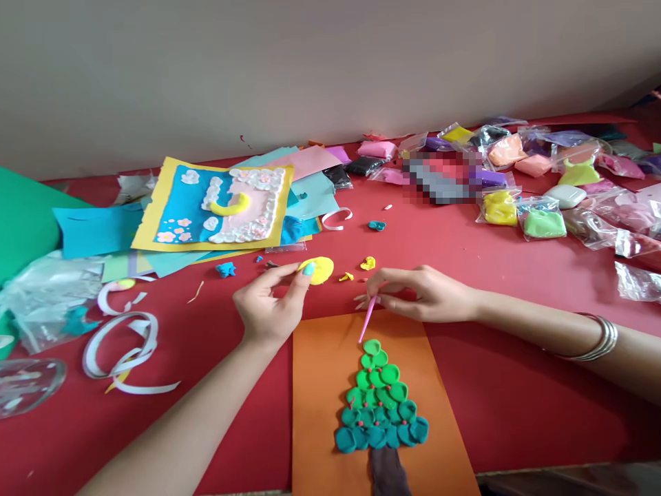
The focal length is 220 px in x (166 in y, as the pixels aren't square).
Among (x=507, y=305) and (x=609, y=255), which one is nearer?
(x=507, y=305)

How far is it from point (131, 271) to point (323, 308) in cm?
30.8

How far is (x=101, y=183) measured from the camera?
609mm

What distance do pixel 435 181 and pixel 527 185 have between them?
15.0 centimetres

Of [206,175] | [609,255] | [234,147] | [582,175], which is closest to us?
[609,255]

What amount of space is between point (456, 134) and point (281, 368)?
572mm

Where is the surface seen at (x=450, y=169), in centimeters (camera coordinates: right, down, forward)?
(19.6, -17.2, 32.9)

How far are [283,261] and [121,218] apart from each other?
0.32 metres

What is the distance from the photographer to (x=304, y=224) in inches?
14.08

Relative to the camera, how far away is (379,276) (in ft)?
0.67

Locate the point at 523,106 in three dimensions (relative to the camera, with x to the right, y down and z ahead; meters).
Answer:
(0.382, -0.374, 0.374)

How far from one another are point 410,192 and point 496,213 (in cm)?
14.3

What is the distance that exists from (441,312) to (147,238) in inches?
16.89

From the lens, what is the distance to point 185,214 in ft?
1.37

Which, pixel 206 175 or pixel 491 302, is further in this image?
pixel 206 175

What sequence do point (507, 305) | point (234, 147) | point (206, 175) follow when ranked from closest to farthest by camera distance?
point (507, 305), point (206, 175), point (234, 147)

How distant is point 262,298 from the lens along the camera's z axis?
0.734ft

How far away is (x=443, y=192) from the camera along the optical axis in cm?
33.5

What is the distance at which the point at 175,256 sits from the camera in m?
0.39

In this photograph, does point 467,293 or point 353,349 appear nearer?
point 467,293

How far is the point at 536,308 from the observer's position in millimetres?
166

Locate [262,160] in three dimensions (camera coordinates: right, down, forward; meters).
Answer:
(-0.132, -0.233, 0.474)

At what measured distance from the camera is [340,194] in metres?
0.39
